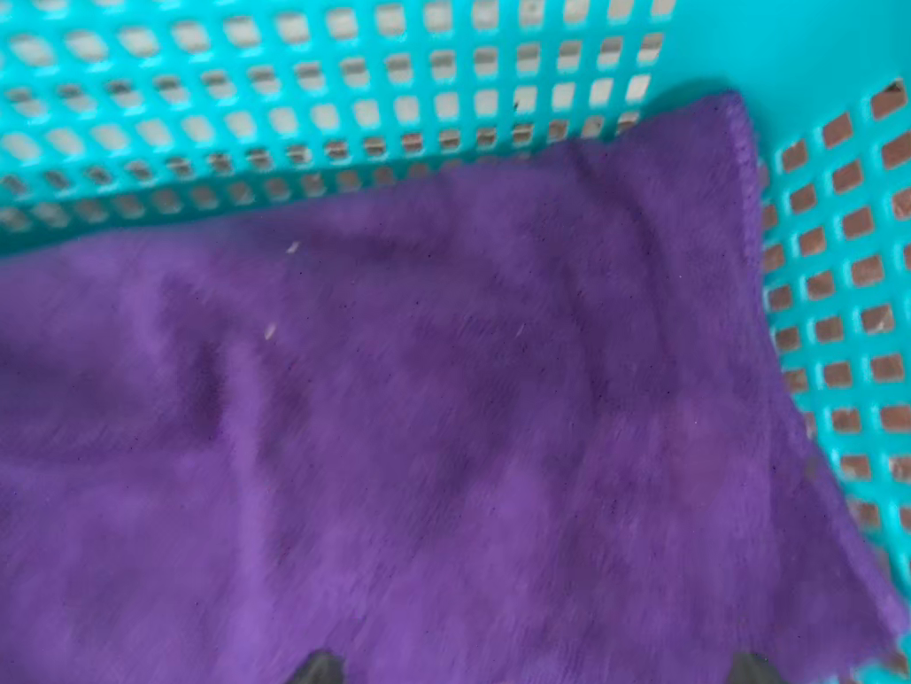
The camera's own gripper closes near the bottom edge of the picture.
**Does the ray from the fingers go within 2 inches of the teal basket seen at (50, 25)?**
No

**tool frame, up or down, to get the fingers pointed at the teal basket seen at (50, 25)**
Up

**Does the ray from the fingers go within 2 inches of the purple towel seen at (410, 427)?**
Yes

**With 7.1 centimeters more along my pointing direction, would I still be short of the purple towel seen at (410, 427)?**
No

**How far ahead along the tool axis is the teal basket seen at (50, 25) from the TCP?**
0.072 meters

